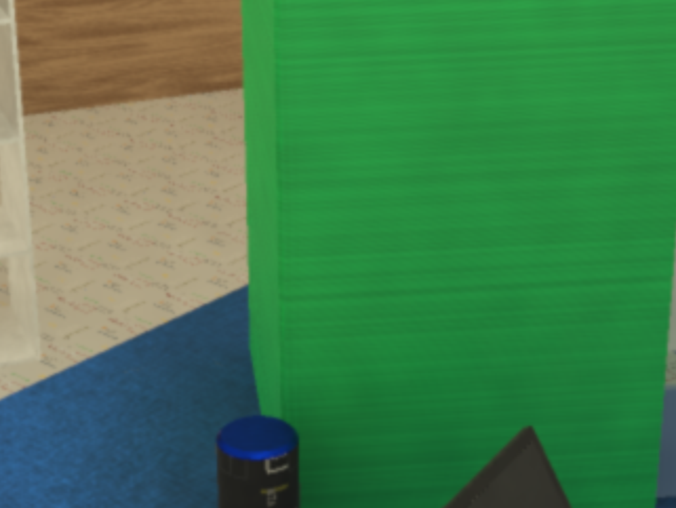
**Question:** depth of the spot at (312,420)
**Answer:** 1.28 m.

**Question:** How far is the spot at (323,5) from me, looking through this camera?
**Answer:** 1.15 m.

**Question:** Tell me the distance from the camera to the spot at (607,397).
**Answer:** 1.31 m.

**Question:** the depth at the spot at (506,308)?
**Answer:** 1.27 m.

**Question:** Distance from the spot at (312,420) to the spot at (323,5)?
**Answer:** 0.35 m.

